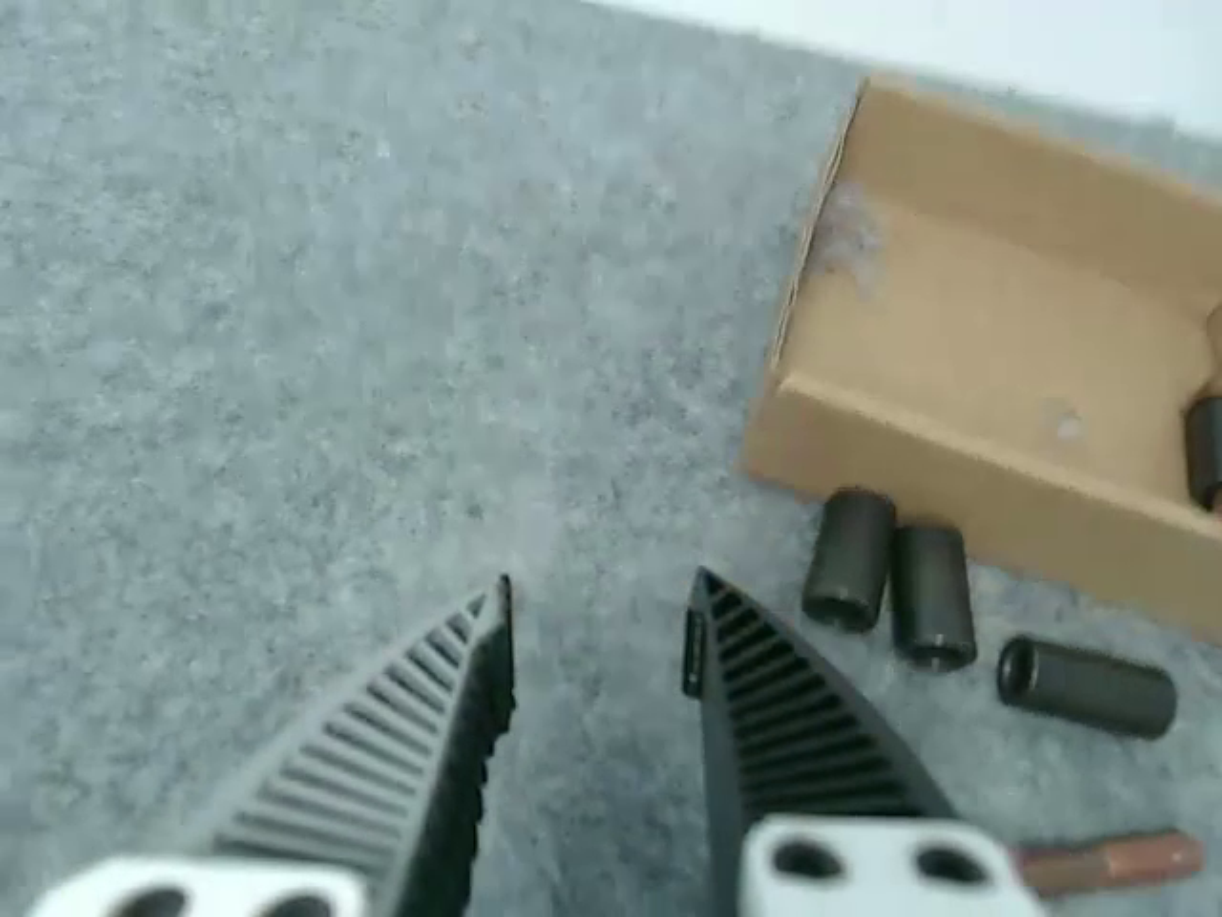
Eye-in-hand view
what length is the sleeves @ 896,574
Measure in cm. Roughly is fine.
3 centimetres.
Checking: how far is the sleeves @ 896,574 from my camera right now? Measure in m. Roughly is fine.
0.20 metres.
